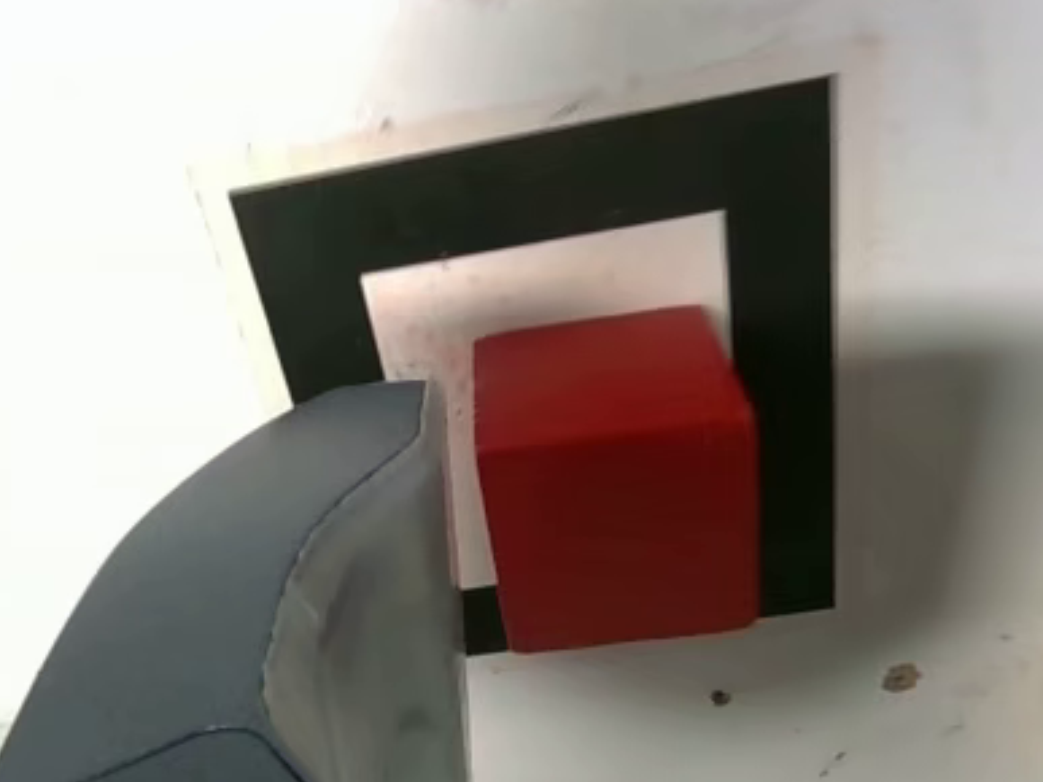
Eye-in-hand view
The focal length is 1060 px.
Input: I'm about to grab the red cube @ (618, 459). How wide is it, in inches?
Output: Approx. 1.6 in
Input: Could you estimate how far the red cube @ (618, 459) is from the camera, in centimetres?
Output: Approx. 15.3 cm
